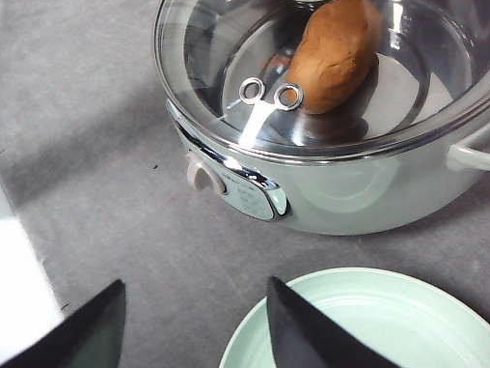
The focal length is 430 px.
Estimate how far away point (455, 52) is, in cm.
32.5
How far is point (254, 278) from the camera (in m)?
0.361
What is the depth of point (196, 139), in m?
0.293
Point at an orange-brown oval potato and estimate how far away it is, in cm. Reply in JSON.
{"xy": [335, 55], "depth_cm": 30.4}
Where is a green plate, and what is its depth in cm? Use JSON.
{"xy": [419, 325], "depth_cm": 30.2}
